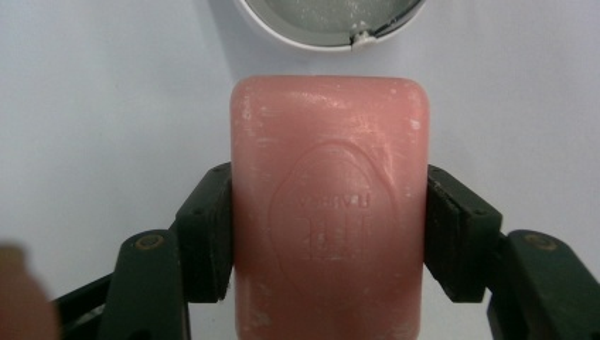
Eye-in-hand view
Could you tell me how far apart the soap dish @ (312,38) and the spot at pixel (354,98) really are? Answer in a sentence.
The straight-line distance between the soap dish @ (312,38) and the spot at pixel (354,98) is 9.2 centimeters.
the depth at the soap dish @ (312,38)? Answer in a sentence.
In camera coordinates, the soap dish @ (312,38) has a depth of 15.5 centimeters.
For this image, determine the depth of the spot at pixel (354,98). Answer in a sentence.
Relative to the camera, the spot at pixel (354,98) sits at a depth of 7.7 centimeters.
